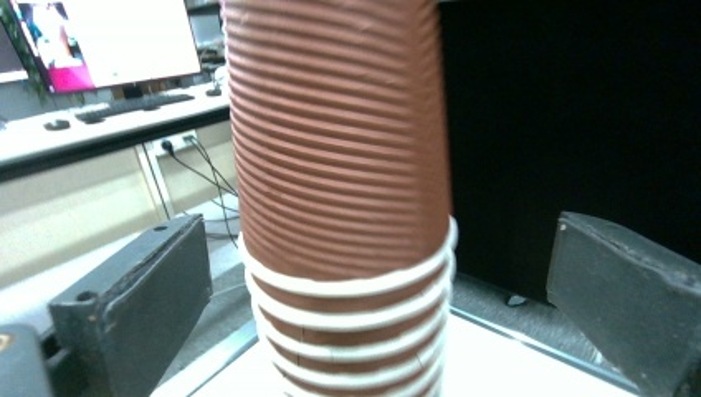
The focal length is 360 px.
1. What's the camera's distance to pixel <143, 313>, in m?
0.065 m
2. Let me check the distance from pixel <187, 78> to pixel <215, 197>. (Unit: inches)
26.8 in
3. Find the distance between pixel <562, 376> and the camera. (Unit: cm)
36.4 cm
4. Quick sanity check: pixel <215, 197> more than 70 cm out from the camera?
Yes
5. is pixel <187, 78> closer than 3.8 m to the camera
Yes
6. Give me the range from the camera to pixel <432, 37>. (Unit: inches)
4.2 in
